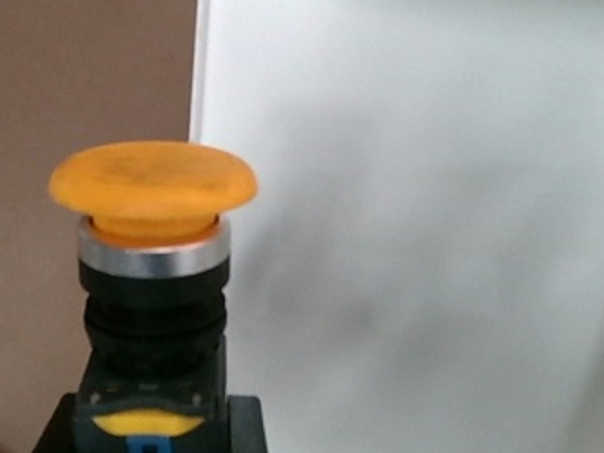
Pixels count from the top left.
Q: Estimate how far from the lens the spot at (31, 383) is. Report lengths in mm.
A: 578
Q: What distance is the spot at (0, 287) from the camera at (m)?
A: 0.546
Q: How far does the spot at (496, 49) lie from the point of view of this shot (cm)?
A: 24.7
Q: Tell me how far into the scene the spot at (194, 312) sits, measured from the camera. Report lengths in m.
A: 0.130
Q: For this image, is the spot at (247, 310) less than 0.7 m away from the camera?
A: Yes.
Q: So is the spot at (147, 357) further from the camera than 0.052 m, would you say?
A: Yes.
